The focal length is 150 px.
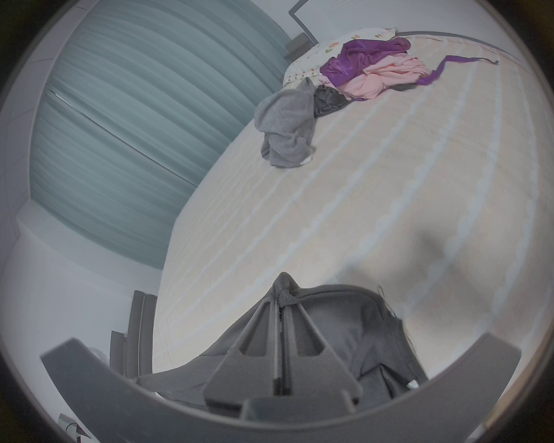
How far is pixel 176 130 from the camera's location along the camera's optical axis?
3.473 ft

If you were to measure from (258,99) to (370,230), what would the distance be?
1.513 m

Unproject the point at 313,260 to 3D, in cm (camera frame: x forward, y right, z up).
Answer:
(19.4, 5.0, -5.2)

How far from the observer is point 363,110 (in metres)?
0.245

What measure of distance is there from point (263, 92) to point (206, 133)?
0.645 meters

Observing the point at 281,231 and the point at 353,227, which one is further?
the point at 281,231

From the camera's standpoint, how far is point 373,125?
0.213 m

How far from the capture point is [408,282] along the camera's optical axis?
0.111 meters

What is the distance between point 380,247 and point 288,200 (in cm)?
17.9

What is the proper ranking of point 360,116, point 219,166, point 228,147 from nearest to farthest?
point 360,116 → point 219,166 → point 228,147

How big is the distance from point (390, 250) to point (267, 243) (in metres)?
0.193

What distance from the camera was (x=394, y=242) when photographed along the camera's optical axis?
13.6cm

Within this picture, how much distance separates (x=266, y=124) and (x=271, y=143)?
54 mm

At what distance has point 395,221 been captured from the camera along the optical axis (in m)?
0.143

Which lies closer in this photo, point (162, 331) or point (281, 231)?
point (281, 231)

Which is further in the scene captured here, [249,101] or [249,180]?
[249,101]

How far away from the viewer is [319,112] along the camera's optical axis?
0.336m

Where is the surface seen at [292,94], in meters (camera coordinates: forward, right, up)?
(0.305, 0.039, 0.320)

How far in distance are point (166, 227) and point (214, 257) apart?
175.0 cm

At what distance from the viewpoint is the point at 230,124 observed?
3.938 ft

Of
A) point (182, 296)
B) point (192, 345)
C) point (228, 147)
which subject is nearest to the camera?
point (192, 345)

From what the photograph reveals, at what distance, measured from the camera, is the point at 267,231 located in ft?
0.932

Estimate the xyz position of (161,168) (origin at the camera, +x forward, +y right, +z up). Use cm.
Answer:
(121.1, -114.1, 52.7)
